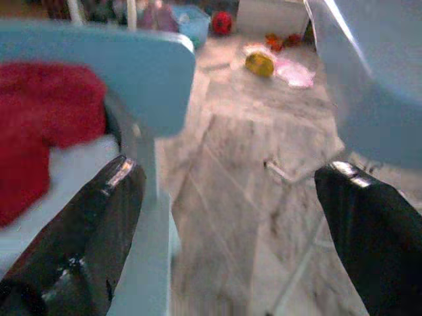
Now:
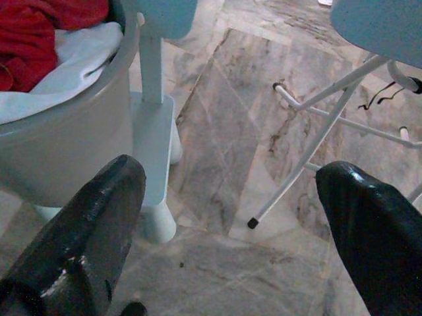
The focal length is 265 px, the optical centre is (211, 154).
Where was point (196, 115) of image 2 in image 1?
[192, 202]
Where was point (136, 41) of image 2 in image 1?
[132, 152]
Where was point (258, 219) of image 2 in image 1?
[273, 314]
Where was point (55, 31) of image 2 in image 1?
[50, 150]
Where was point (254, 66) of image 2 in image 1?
[243, 146]
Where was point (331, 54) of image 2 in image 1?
[311, 128]
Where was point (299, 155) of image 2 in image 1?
[303, 230]
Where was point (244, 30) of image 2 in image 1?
[228, 115]
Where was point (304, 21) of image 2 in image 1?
[281, 102]
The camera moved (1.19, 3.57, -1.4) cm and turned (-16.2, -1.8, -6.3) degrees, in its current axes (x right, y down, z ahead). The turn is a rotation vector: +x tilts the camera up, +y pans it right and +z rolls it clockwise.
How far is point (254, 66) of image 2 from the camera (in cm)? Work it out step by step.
Match in image 1: (243, 146)
Lens distortion: small
Corrected for the turn = (243, 146) rotated by (16.2, 1.8, 6.3) degrees = (258, 73)
Shift in y = 73 - 66 = 7 px, too small to triangulate
Depth ~ 112.3 cm
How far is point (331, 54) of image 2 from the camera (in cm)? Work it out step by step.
Match in image 1: (311, 128)
Lens distortion: small
Corrected for the turn = (311, 128) rotated by (16.2, 1.8, 6.3) degrees = (334, 60)
Shift in y = 60 - 54 = 6 px, too small to triangulate
Depth ~ 122.8 cm
